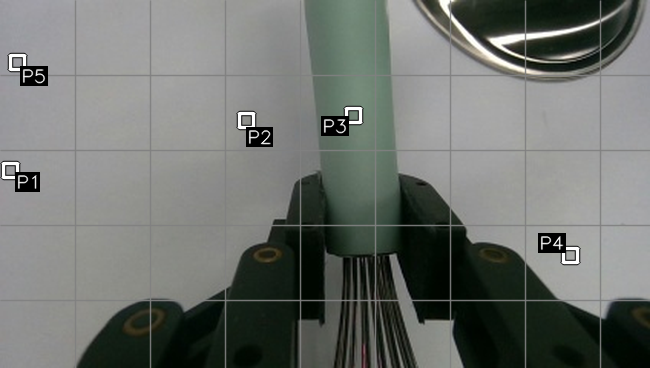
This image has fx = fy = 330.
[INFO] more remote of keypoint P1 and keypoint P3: keypoint P1
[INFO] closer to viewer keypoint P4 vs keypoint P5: keypoint P5
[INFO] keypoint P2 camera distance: 0.138 m
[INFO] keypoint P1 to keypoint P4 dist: 0.232 m
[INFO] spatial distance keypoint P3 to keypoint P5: 0.137 m
